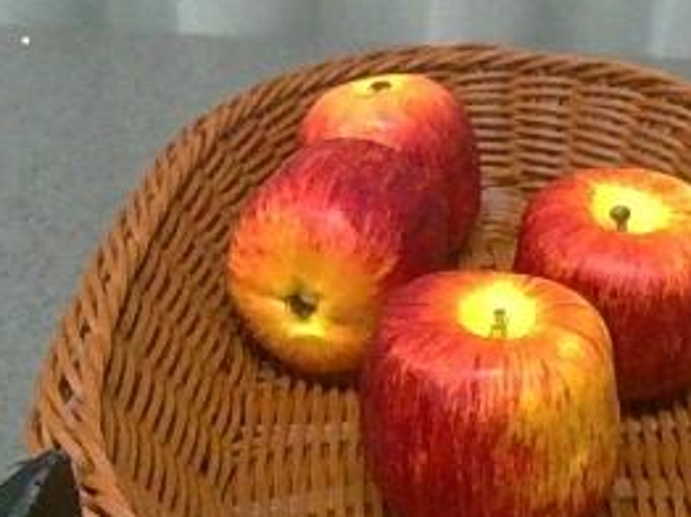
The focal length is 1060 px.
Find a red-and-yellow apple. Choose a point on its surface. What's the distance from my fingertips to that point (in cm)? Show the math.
Where the fingertips would meet: pixel (500, 469), depth ≈ 10.2 cm
Red-and-yellow apple: pixel (346, 220), depth ≈ 30.9 cm
Ahead = object depth - fingertip depth = 30.9 - 10.2 = 20.7 cm
Right of the fingertips ≈ -2.7 cm
Down from the fingertips ≈ -2.9 cm
Total distance = √(ahead² + right² + down²) = √(20.7² + (-2.7)² + (-2.9)²) = 21.1 cm
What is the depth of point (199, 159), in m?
0.368
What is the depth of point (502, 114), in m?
0.452
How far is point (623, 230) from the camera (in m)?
0.313
